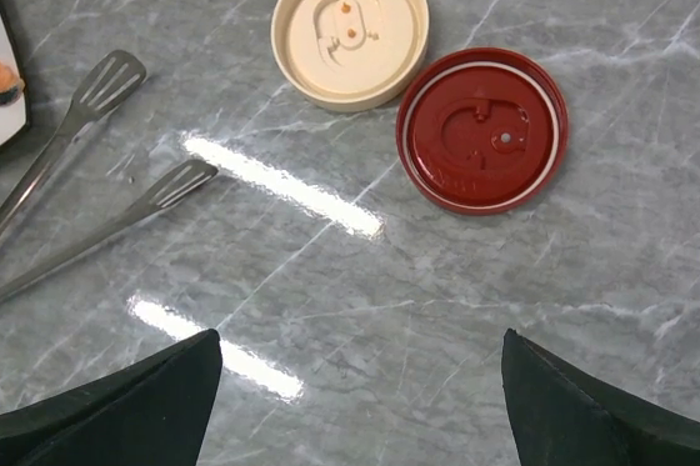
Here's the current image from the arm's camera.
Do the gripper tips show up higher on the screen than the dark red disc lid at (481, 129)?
no
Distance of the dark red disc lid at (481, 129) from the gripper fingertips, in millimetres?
roughly 254 mm
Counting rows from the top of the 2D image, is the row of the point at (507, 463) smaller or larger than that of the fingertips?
larger
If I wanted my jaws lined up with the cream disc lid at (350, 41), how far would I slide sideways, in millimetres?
16 mm left
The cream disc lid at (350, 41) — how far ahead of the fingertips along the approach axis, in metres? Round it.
roughly 0.29 m
